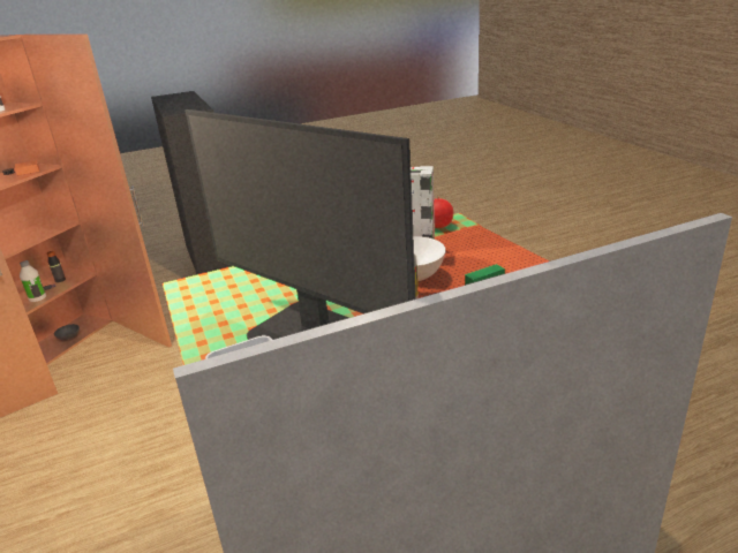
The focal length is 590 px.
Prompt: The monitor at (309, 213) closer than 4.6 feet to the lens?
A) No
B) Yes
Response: B

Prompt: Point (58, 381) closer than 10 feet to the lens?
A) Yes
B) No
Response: A

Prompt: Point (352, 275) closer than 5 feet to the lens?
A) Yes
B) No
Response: A

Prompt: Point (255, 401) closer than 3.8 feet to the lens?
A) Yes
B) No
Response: A

